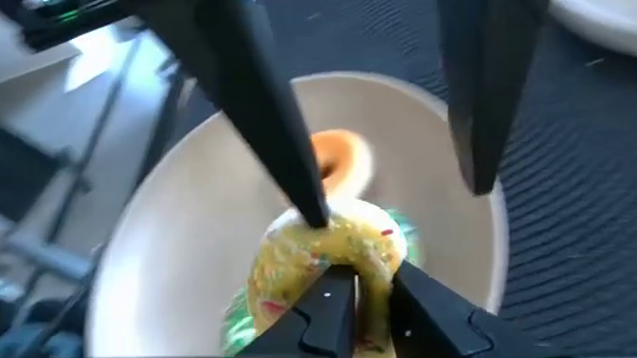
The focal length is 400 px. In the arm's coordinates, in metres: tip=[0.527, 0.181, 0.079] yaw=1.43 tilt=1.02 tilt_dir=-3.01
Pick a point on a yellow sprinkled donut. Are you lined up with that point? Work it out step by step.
Yellow sprinkled donut: at (362, 241)
Going straight down, the gripper lands at: (375, 273)
Error right in the image ≈ 0.003 m
Error up in the image ≈ 0.000 m
Image right, in the arm's axes = (cos(yaw), sin(yaw)) = (cos(1.43), sin(1.43)) = (0.140, 0.990)
Image up, in the arm's axes = (-sin(yaw), cos(yaw)) = (-0.990, 0.140)
Move = error right · image right + error up · image up = 0.003 · (0.140, 0.990) + 0.000 · (-0.990, 0.140) = (0.000, 0.003) m
New position = tip + move = (0.527, 0.181) + (0.000, 0.003) = (0.527, 0.184) m
Length of the move = √(0.000² + 0.003²) = 0.003 m
Lined up (within 0.02 m)? 0.003 < 0.02, so yes
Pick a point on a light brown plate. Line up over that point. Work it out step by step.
Light brown plate: at (205, 205)
Going straight down, the gripper lands at: (375, 273)
Error right in the image ≈ -0.109 m
Error up in the image ≈ 0.077 m
Image right, in the arm's axes = (cos(yaw), sin(yaw)) = (cos(1.43), sin(1.43)) = (0.140, 0.990)
Image up, in the arm's axes = (-sin(yaw), cos(yaw)) = (-0.990, 0.140)
Move = error right · image right + error up · image up = -0.109 · (0.140, 0.990) + 0.077 · (-0.990, 0.140) = (-0.091, -0.097) m
New position = tip + move = (0.527, 0.181) + (-0.091, -0.097) = (0.436, 0.084) m
Length of the move = √((-0.091)² + (-0.097)²) = 0.133 m
Lined up before moving (within 0.02 m)? 0.133 ≥ 0.02, so no
